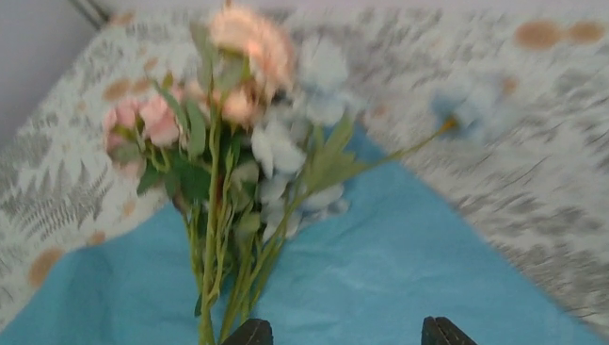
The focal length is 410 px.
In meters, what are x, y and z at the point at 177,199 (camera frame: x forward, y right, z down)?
(0.354, -0.107, 0.023)

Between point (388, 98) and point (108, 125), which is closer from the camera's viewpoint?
point (388, 98)

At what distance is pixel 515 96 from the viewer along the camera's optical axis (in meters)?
0.34

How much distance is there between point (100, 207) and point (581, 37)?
0.50 meters

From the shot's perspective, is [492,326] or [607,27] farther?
[607,27]

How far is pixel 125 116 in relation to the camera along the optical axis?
1.372ft

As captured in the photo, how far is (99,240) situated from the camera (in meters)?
0.41

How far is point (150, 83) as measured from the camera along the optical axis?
20.98 inches

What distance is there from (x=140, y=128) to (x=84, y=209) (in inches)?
4.48

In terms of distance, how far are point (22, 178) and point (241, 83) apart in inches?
14.07

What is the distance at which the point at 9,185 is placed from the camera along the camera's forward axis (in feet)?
1.69

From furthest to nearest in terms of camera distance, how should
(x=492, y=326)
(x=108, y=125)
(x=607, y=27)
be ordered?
1. (x=108, y=125)
2. (x=607, y=27)
3. (x=492, y=326)

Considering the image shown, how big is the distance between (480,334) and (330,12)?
389 millimetres

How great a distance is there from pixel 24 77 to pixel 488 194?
631mm

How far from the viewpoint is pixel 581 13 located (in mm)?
361

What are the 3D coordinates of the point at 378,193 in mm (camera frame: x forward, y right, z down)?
(331, 62, 18)

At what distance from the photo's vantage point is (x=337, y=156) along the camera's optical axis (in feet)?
0.99

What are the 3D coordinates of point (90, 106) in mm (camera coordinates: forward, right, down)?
(549, -272, -83)

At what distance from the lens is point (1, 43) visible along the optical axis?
58.0 cm

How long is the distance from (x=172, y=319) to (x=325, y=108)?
21.0 cm

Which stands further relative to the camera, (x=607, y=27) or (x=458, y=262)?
(x=607, y=27)

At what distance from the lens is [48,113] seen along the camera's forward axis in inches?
22.56

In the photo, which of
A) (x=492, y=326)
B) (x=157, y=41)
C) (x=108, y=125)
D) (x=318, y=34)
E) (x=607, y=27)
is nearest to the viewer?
(x=492, y=326)
